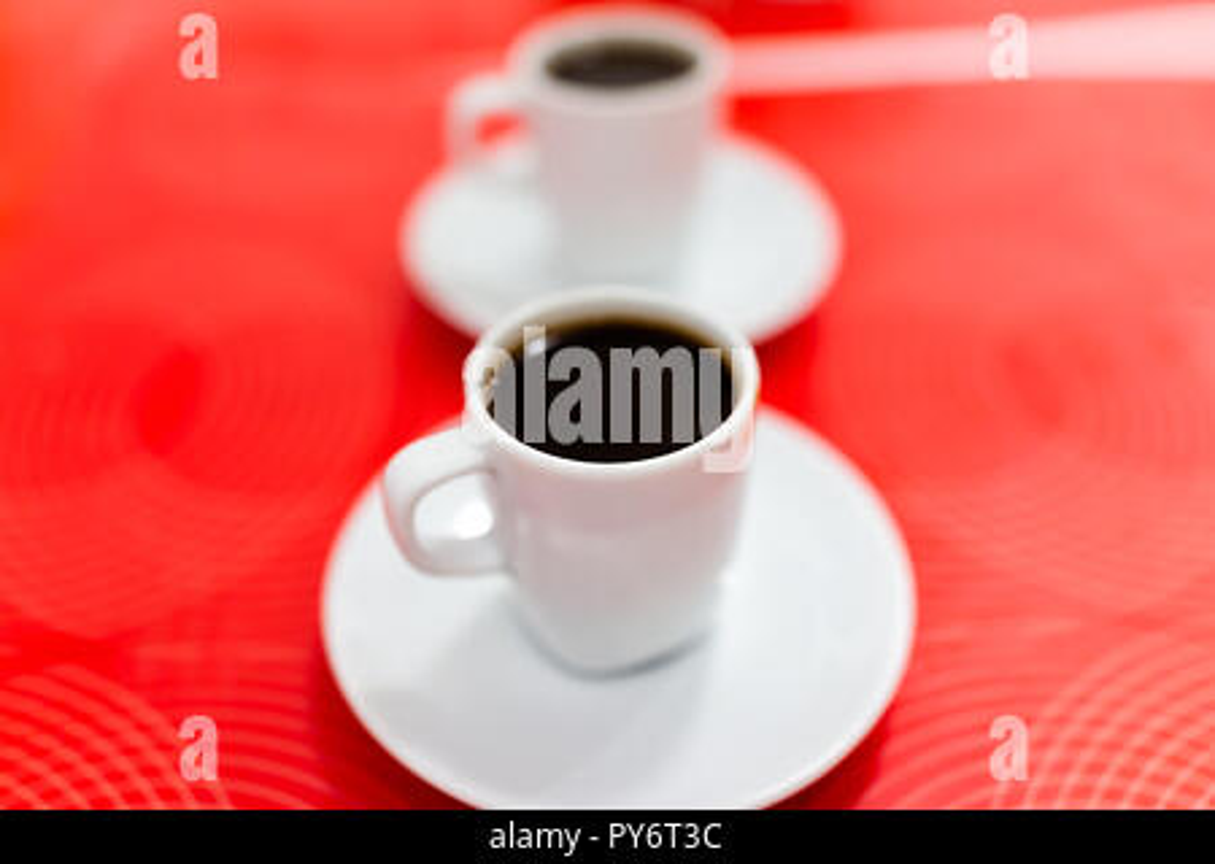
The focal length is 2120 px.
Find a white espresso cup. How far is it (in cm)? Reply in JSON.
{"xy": [587, 514], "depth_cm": 42.1}
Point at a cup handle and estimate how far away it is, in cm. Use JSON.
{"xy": [417, 487], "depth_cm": 42.4}
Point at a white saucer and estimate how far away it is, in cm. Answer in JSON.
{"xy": [662, 714], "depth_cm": 44.0}
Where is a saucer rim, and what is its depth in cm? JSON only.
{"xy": [773, 789], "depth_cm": 42.0}
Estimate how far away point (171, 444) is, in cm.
51.5
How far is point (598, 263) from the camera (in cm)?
56.6
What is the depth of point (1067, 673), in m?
0.46
